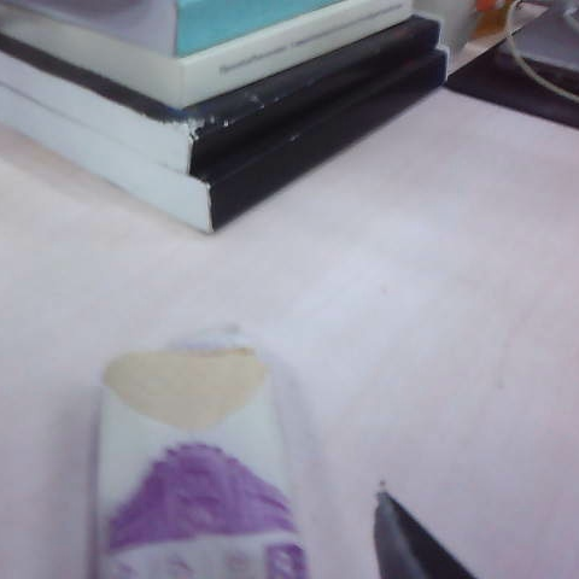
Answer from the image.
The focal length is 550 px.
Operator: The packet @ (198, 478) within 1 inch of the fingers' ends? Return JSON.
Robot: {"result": false}
